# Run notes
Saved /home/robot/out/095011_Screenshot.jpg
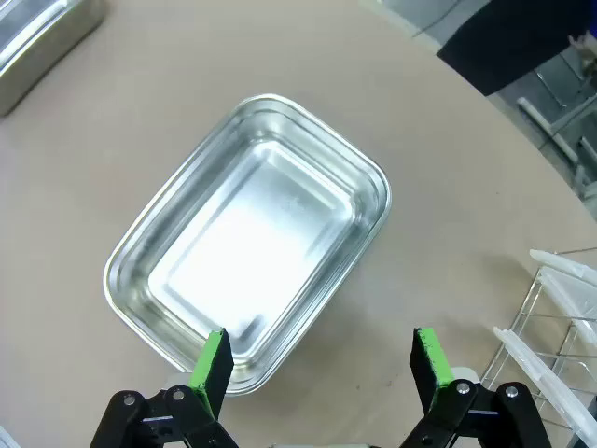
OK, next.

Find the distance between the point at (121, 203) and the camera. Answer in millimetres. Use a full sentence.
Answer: The point at (121, 203) lies at roughly 266 millimetres from the camera.
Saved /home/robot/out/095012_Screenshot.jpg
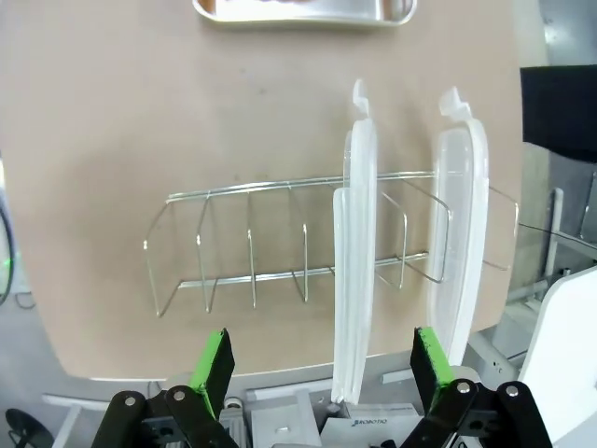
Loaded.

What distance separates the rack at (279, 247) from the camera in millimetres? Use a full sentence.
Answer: From where the picture was taken, the rack at (279, 247) is about 317 millimetres away.
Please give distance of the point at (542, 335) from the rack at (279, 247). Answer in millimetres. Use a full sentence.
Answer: The point at (542, 335) and the rack at (279, 247) are 407 millimetres apart.
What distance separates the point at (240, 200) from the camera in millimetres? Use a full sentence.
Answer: The point at (240, 200) sits 305 millimetres from the camera.
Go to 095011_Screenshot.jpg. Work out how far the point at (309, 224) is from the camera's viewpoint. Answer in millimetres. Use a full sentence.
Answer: The image puts the point at (309, 224) at a depth of 259 millimetres.
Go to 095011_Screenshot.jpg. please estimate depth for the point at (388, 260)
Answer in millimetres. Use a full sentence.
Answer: The point at (388, 260) is at a depth of 250 millimetres.
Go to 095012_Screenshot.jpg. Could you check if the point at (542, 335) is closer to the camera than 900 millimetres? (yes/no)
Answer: Yes.
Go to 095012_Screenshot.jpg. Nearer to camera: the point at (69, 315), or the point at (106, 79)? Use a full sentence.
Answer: Of the point at (69, 315) and the point at (106, 79), the one in front from the camera's view is the point at (106, 79).
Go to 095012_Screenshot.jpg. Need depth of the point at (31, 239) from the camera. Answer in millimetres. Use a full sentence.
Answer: The distance from the camera to the point at (31, 239) comes out to 310 millimetres.
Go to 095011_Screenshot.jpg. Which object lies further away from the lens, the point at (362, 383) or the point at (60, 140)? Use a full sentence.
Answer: Of the two, the point at (362, 383) and the point at (60, 140), the farther is the point at (60, 140).
